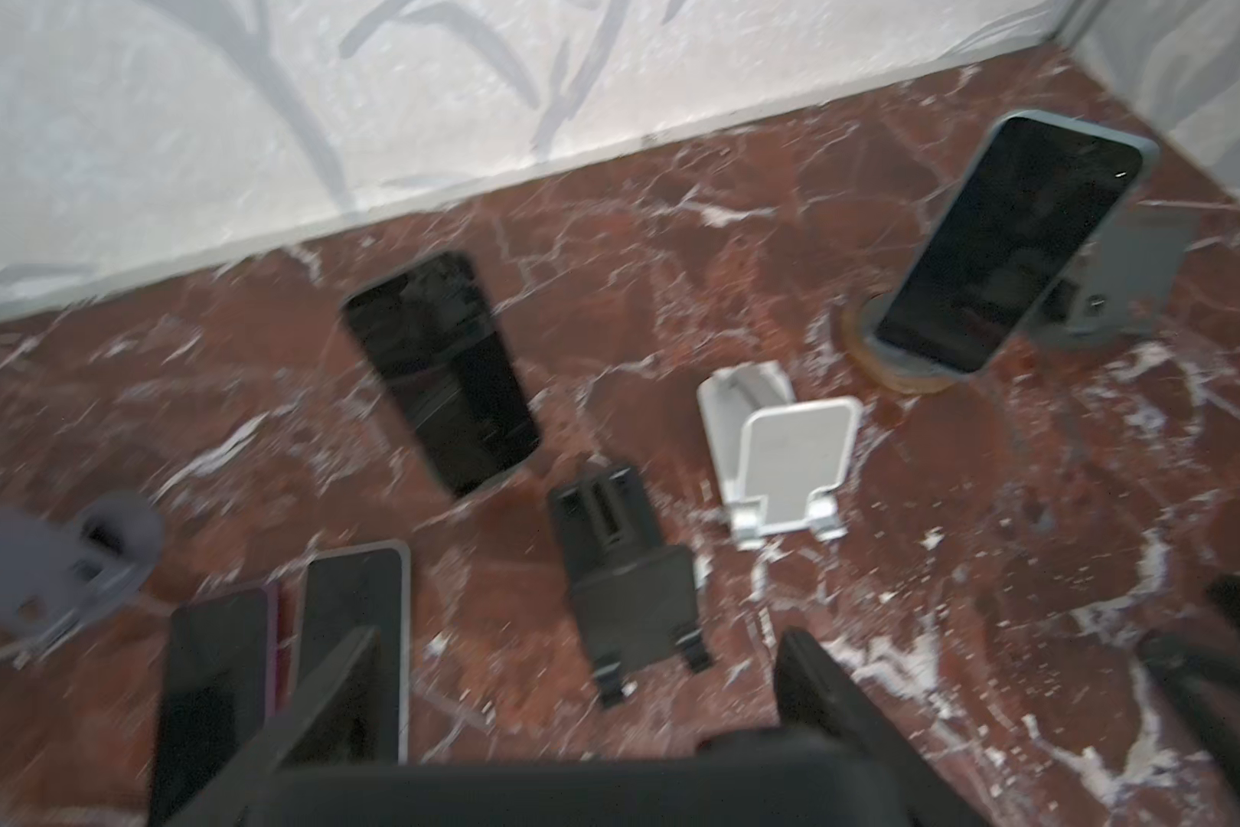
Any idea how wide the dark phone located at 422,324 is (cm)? Around 6.6 cm, I'd say.
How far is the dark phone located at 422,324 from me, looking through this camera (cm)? I'd say 27.2 cm.
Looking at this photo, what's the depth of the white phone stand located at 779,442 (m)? About 0.296 m from the camera.
